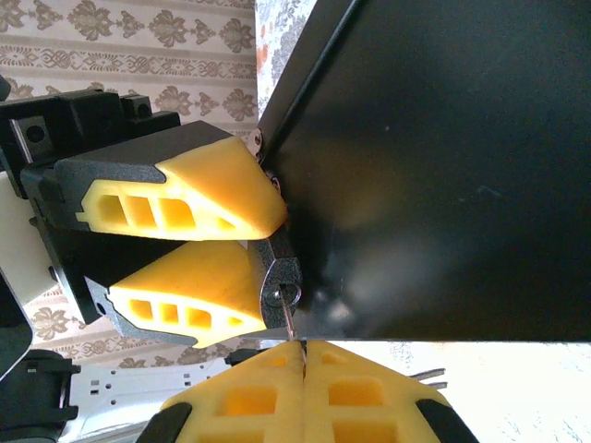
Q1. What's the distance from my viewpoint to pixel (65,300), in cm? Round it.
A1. Roughly 70 cm.

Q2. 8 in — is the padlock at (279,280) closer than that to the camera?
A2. Yes.

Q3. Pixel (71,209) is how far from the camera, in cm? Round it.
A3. Roughly 12 cm.

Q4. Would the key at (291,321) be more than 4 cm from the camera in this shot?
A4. Yes.

